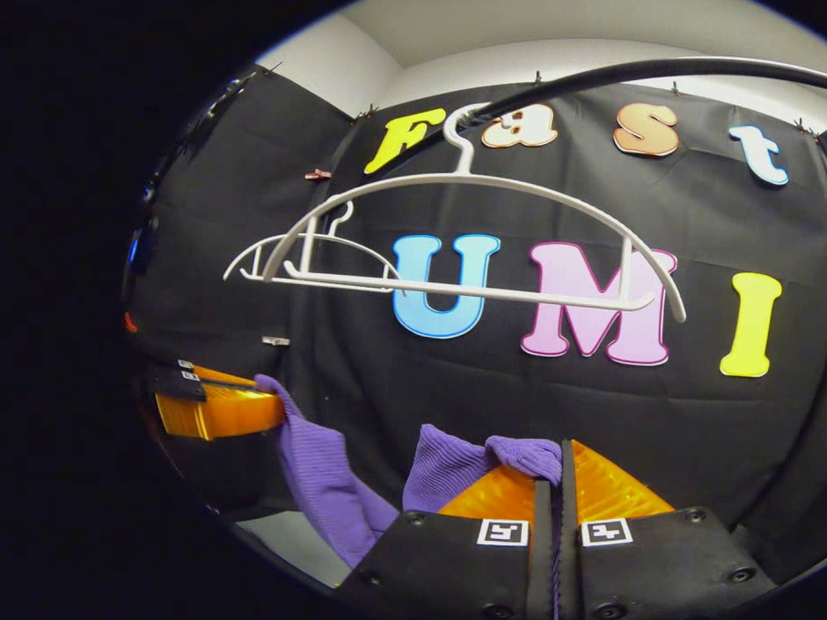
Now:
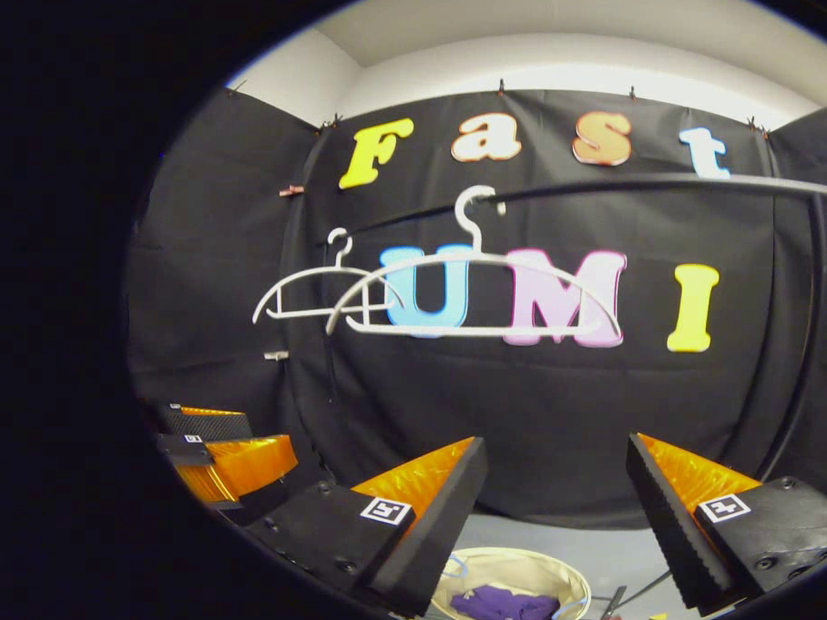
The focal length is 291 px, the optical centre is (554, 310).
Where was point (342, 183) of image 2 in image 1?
[368, 168]
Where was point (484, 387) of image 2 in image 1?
[494, 404]
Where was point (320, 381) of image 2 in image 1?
[318, 378]
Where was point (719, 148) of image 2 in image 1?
[772, 147]
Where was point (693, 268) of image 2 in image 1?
[753, 276]
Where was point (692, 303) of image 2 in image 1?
[751, 318]
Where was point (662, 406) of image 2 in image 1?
[706, 442]
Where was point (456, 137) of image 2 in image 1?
[488, 125]
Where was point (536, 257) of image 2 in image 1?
[568, 252]
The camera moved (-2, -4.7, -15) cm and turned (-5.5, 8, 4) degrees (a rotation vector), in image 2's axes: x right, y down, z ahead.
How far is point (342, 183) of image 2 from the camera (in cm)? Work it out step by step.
Same point in image 1: (368, 168)
Lens distortion: too large to triangulate
Depth ≈ 74.5 cm
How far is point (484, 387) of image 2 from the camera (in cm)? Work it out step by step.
Same point in image 1: (494, 404)
Lens distortion: too large to triangulate
Depth ≈ 83.1 cm
